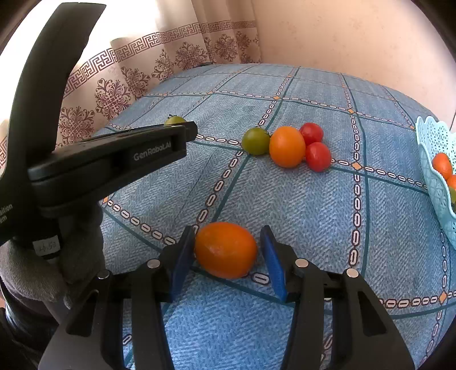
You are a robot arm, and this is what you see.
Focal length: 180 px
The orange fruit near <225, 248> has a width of 3.8 centimetres.
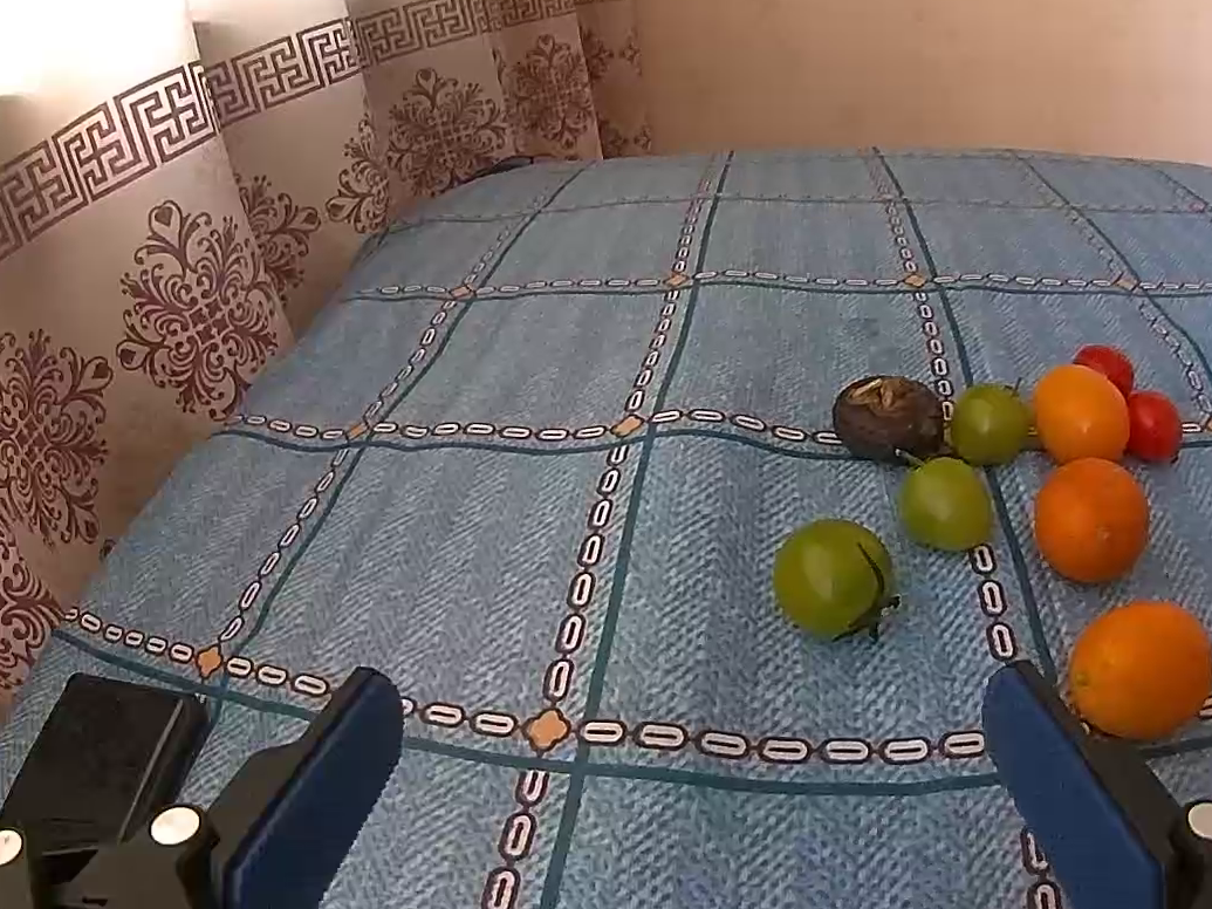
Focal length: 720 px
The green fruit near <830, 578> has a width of 3.2 centimetres.
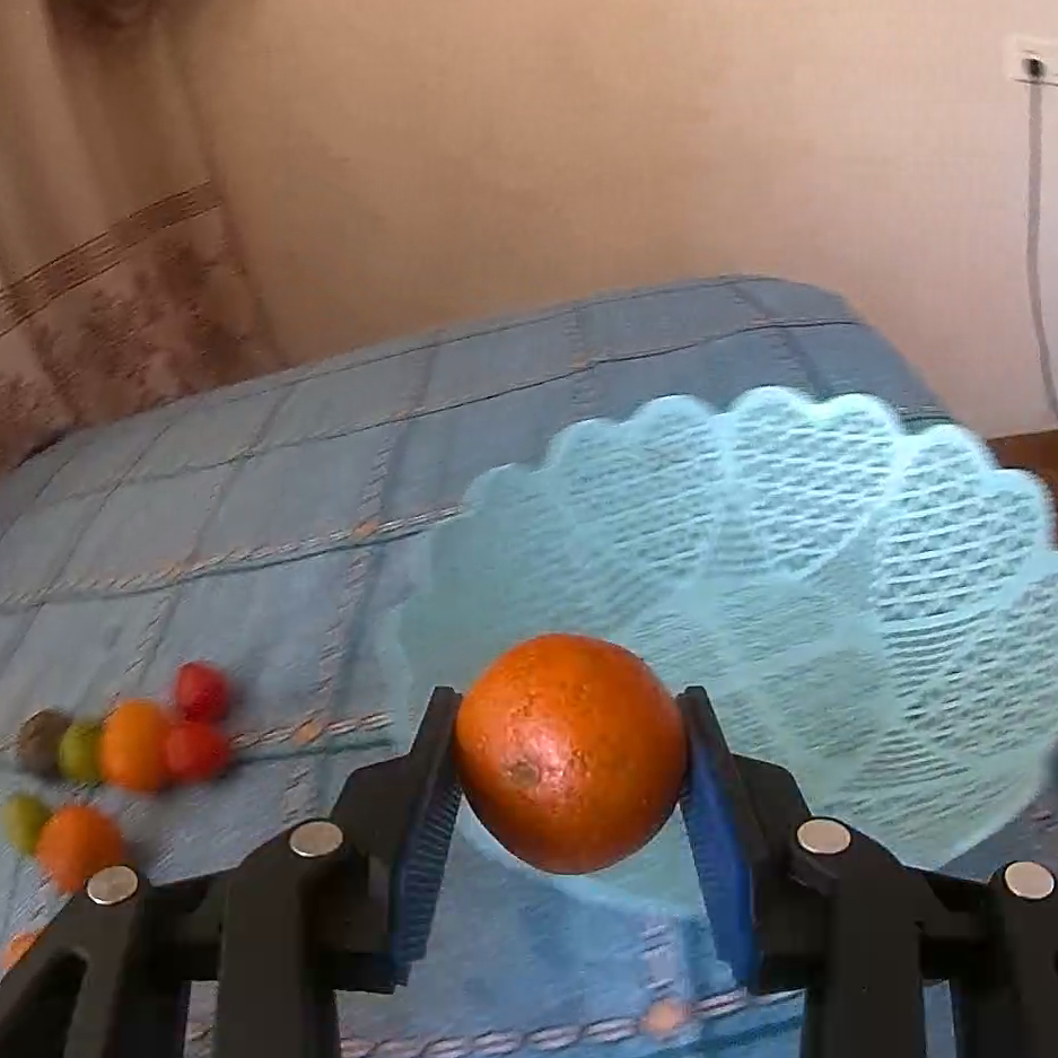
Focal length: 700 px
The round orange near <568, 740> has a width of 3.7 centimetres.
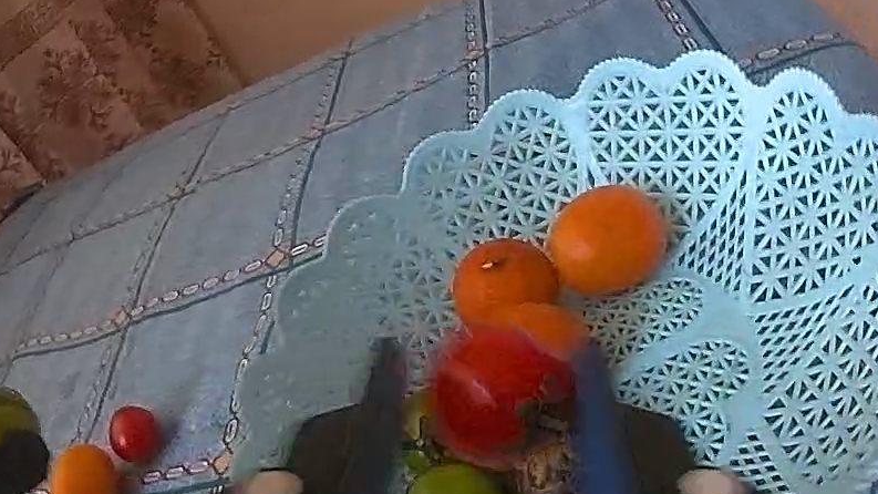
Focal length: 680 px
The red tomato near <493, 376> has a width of 2.0 centimetres.
